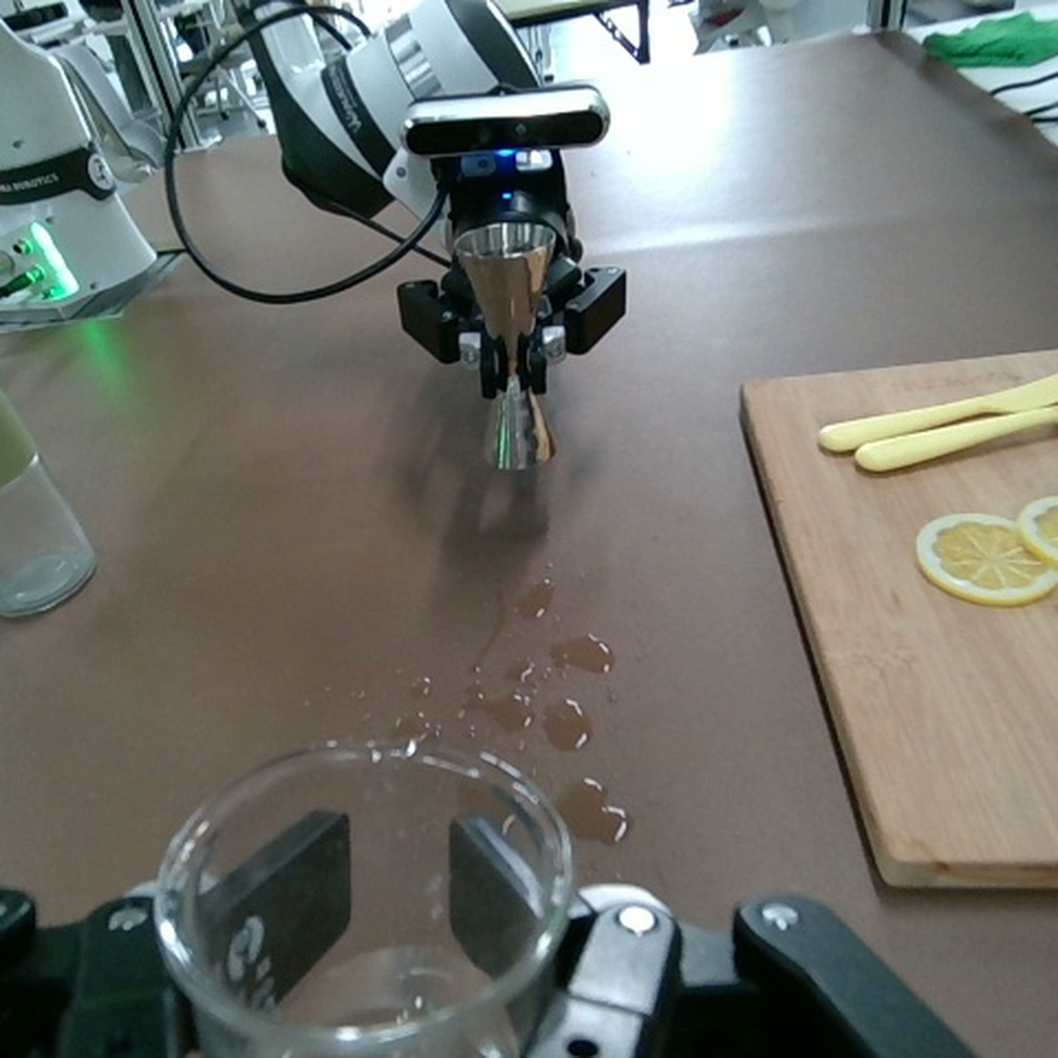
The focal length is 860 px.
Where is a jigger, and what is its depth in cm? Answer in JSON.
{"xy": [505, 258], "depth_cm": 40.7}
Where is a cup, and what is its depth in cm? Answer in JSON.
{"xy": [362, 902], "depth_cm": 15.6}
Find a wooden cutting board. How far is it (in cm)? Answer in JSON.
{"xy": [999, 732], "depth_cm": 31.2}
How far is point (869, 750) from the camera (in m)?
0.316
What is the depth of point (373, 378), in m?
0.677
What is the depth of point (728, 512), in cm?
46.8
